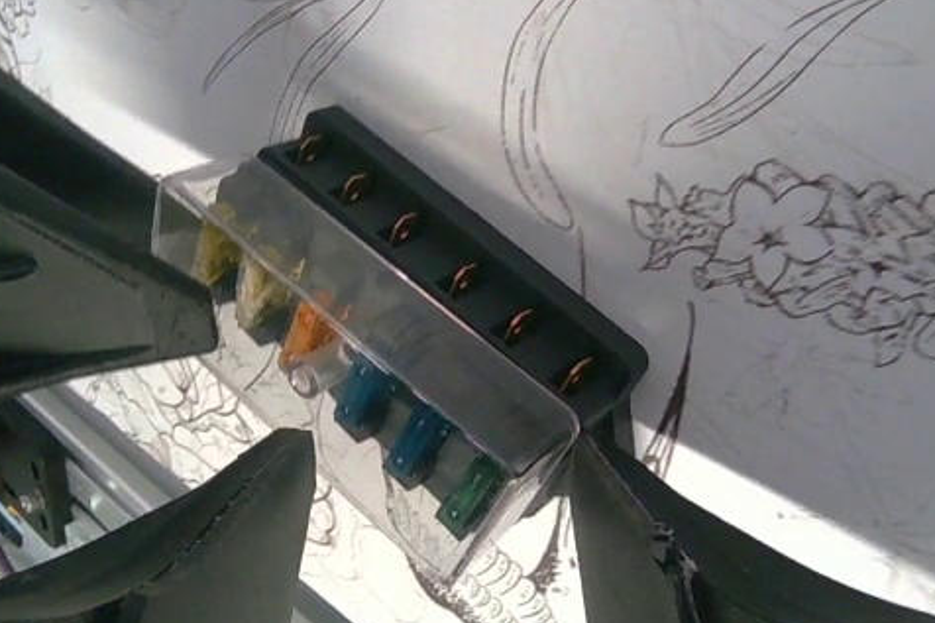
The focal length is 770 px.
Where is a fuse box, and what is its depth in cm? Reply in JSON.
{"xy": [387, 327], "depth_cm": 14.6}
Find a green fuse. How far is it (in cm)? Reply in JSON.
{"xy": [462, 509], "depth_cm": 14.3}
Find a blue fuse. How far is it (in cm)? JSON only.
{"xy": [413, 454], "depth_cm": 14.4}
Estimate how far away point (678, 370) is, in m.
0.149
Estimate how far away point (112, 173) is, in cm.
17.2
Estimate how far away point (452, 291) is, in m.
0.153
